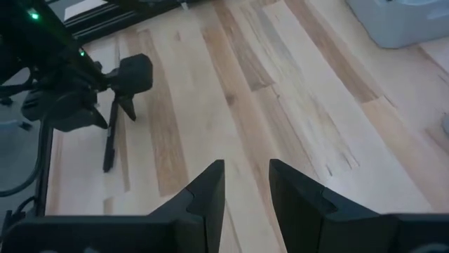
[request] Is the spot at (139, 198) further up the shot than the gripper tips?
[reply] No
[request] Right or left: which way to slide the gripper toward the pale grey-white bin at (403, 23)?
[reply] Right
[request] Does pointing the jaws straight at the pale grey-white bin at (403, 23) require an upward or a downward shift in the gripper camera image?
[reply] Up
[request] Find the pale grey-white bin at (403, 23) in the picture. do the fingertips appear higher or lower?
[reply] Lower
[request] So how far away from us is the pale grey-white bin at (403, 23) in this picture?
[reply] 0.309 m
